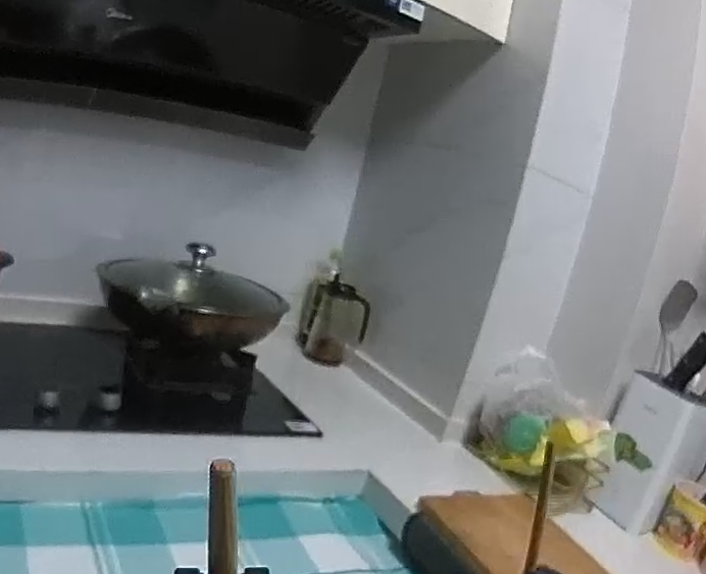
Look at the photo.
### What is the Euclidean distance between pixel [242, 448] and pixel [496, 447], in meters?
0.456

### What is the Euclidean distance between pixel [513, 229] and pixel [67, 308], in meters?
0.848

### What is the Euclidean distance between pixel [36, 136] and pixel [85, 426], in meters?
0.607

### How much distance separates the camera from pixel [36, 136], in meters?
1.056

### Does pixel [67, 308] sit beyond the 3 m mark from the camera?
Nope.

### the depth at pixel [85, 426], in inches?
30.1

